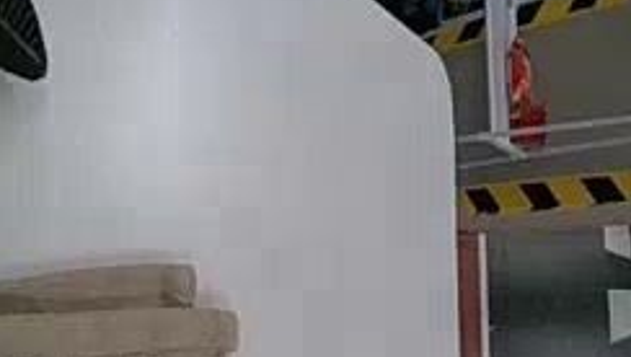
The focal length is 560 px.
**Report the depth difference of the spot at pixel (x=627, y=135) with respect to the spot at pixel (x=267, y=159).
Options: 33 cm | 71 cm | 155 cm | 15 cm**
155 cm

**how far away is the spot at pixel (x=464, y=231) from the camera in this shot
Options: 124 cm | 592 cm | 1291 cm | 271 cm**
271 cm

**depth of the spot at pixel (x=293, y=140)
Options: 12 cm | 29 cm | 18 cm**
29 cm

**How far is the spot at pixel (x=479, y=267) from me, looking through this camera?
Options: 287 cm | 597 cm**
287 cm

